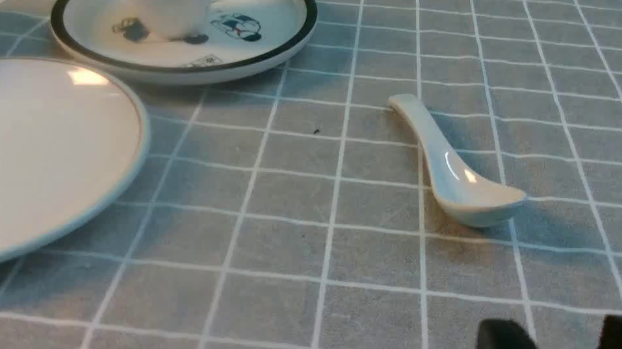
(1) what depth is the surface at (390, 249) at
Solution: ~30.6 cm
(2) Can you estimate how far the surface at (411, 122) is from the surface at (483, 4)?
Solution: ~22.1 cm
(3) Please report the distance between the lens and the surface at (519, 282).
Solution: ~29.1 cm
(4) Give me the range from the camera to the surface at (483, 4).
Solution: ~53.6 cm
